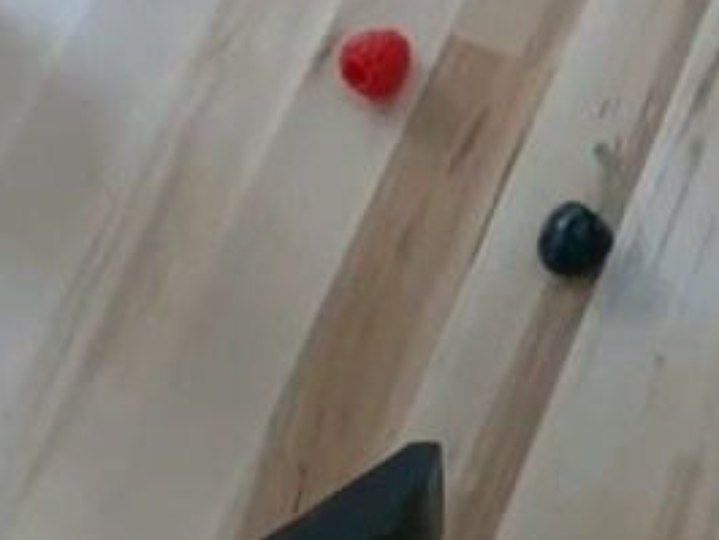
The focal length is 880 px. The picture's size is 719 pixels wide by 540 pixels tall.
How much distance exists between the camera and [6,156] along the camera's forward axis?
36.9 cm

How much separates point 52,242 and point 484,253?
0.16m

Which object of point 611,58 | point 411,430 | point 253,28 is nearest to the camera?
point 411,430

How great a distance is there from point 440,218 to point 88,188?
132 mm

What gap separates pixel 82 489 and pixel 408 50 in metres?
0.20

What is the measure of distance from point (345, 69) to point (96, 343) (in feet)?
0.43

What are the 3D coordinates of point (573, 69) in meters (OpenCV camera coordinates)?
(0.081, -0.076, 0.330)

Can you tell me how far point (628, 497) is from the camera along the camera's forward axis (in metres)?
0.28

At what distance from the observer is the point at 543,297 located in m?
0.31

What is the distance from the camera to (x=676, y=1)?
329 millimetres

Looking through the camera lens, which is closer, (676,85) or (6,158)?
(676,85)

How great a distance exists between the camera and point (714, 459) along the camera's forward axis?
0.28 metres

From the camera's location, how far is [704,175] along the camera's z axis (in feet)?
1.01

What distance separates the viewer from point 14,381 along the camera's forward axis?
0.34 metres

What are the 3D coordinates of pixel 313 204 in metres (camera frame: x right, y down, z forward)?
(-0.015, -0.023, 0.337)

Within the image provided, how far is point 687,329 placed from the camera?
0.965ft

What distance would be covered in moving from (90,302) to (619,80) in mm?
210

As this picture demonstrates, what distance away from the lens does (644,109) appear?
0.32 m

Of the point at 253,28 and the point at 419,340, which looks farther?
the point at 253,28

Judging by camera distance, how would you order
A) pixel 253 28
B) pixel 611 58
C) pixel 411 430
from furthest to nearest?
pixel 253 28, pixel 611 58, pixel 411 430

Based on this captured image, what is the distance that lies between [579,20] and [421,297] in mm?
124

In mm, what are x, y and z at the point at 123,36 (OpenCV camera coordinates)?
(-87, -89, 373)
